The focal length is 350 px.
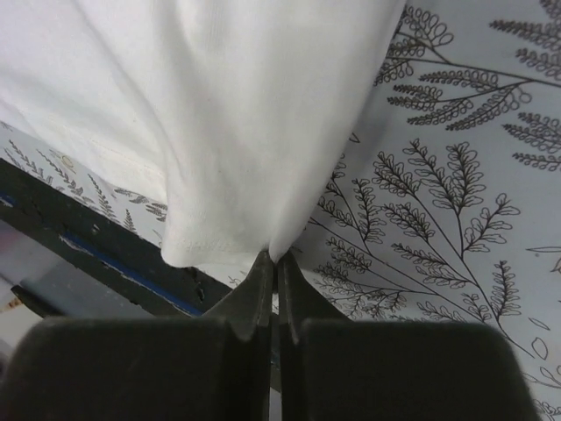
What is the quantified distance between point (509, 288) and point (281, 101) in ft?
0.293

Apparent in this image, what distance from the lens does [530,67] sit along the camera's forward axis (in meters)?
0.068

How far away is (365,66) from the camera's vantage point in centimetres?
8.0

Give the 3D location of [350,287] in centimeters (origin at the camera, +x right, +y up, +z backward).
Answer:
(2.9, -3.0, -14.3)

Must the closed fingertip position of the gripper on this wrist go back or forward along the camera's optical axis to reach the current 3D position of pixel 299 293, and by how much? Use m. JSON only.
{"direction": "back", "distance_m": 0.054}

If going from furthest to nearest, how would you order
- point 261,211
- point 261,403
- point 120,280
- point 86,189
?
1. point 120,280
2. point 86,189
3. point 261,211
4. point 261,403

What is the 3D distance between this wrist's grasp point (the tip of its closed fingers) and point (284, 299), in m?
0.056

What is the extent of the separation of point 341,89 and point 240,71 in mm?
30

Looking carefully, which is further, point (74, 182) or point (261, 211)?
point (74, 182)

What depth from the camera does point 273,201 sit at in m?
0.123

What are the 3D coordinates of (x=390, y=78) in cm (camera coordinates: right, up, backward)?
(2.6, 3.3, -8.2)

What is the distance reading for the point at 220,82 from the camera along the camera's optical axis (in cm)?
10.2

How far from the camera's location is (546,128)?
0.241ft

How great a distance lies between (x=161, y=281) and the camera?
0.246 meters

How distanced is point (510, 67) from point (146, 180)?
0.142 metres

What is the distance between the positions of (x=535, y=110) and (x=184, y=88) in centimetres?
9.2

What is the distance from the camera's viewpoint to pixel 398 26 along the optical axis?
7.4 centimetres

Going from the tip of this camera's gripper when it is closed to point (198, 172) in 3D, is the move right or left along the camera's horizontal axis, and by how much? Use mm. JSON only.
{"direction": "left", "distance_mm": 28}

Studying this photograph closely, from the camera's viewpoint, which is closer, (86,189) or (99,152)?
(99,152)

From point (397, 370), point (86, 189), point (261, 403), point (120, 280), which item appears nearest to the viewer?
point (397, 370)

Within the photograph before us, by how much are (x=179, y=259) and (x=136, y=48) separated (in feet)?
0.270

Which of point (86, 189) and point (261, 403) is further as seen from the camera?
point (86, 189)

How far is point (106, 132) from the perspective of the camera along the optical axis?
0.149 meters

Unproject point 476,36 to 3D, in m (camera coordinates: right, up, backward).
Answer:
(0.039, 0.036, -0.069)

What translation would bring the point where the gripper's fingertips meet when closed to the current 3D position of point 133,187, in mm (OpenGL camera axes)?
(-71, 32, -19)

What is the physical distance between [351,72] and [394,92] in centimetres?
1.2

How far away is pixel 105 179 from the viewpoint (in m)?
0.175
